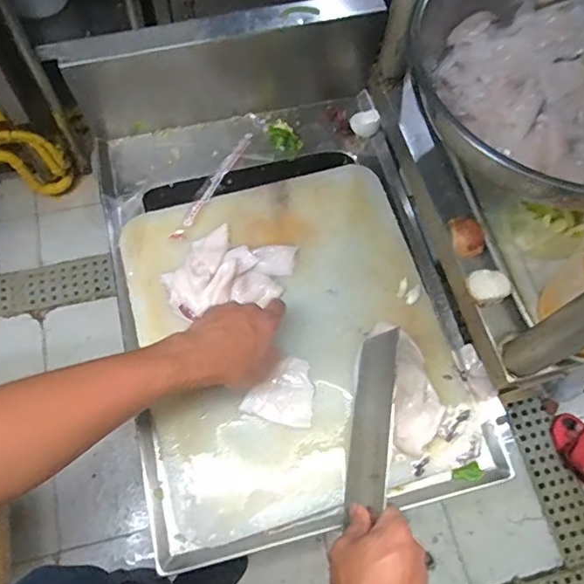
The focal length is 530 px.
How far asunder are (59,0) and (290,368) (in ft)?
3.33

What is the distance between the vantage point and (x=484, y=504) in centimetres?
130.6

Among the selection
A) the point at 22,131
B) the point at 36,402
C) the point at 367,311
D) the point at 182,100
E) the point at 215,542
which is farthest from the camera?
the point at 22,131

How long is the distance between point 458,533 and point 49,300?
118.9 centimetres

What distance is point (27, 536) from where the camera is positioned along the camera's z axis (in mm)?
1186

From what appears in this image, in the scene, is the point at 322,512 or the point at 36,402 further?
the point at 322,512

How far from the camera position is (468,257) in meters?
0.59

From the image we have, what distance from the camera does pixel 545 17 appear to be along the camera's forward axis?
1.865ft

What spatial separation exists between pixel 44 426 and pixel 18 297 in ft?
3.82

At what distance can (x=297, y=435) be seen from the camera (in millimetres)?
584

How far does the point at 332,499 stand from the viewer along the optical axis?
56.4 centimetres

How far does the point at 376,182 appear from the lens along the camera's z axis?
68.9 cm

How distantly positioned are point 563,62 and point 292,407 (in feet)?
1.46

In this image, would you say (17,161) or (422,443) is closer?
(422,443)

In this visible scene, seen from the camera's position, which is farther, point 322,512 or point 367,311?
point 367,311

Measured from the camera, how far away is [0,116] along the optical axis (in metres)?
1.28

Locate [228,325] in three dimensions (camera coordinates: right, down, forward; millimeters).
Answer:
(-61, 32, 510)

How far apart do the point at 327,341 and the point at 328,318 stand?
2.9 centimetres

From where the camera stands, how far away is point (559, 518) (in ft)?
4.30

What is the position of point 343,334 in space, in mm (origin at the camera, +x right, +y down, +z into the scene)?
(61, 50, 633)

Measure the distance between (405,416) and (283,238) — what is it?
0.26 metres

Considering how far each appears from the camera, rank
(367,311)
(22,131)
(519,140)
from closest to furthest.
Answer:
(519,140)
(367,311)
(22,131)

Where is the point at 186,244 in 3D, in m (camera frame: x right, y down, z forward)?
(-0.130, -0.058, 0.652)
